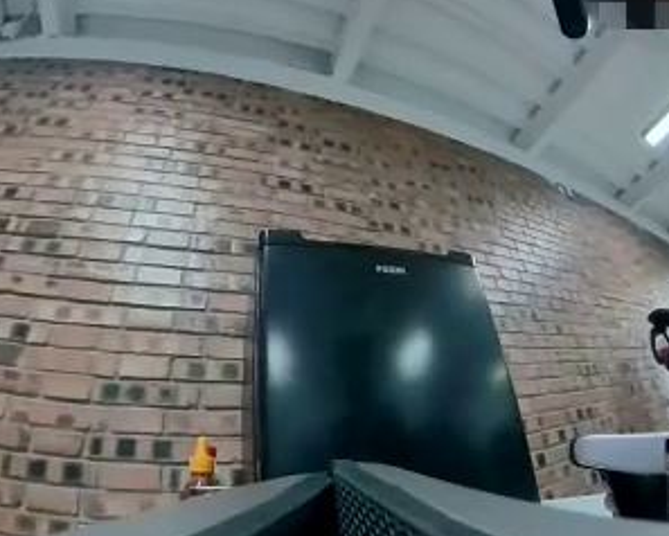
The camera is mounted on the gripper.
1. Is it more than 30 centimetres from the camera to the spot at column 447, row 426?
yes
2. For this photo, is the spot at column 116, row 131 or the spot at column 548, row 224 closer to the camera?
the spot at column 116, row 131
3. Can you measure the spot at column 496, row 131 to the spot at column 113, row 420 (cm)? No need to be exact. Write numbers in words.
two hundred seventy-six centimetres
